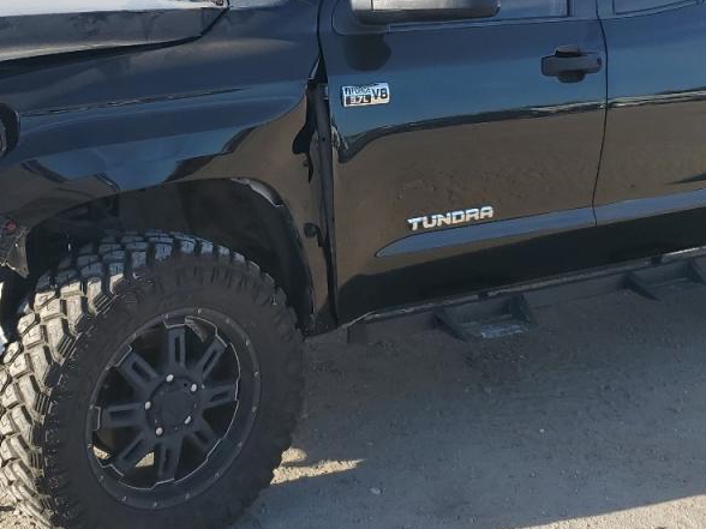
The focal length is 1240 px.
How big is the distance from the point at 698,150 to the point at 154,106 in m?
2.36

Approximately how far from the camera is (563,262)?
4.51m

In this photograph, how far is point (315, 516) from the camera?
3823 millimetres

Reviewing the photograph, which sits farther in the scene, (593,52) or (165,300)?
(593,52)

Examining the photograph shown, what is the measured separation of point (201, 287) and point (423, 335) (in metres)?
2.28

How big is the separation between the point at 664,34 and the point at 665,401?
4.65 ft

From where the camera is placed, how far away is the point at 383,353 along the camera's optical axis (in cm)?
528

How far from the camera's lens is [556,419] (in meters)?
4.63

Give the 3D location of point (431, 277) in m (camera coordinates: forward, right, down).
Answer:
(4.09, 0.26, 0.04)

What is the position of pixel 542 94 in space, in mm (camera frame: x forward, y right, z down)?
(4165, 637, -575)

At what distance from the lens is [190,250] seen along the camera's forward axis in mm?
3349

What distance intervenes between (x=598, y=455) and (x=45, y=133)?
2251 millimetres

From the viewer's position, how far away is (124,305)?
3.22m

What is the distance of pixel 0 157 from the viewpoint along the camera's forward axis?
10.0ft

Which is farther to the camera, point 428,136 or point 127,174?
point 428,136

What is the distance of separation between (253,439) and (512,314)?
1.20 metres

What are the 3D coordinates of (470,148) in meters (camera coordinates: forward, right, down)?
(4.00, 0.38, -0.38)

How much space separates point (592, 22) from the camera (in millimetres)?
4368

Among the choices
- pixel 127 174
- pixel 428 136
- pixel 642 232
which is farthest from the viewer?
pixel 642 232

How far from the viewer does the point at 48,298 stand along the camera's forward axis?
3.21 metres

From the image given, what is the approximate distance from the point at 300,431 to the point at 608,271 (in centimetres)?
132

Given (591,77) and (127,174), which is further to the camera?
(591,77)

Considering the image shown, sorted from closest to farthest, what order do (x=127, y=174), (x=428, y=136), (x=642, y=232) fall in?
(x=127, y=174) < (x=428, y=136) < (x=642, y=232)
